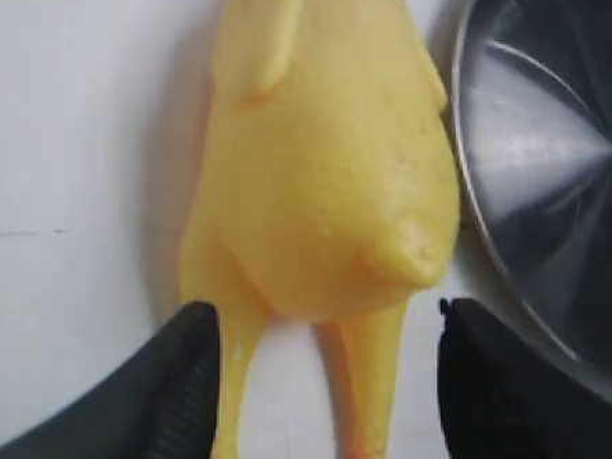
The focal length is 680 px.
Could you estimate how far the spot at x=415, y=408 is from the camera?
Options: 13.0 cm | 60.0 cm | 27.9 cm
27.9 cm
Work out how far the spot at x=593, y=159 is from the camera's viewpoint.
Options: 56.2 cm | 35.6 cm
35.6 cm
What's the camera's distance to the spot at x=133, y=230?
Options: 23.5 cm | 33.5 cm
23.5 cm
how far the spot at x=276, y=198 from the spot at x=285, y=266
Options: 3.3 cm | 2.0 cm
2.0 cm
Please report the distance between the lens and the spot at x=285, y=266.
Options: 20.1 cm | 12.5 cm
20.1 cm
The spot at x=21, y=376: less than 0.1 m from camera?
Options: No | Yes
No
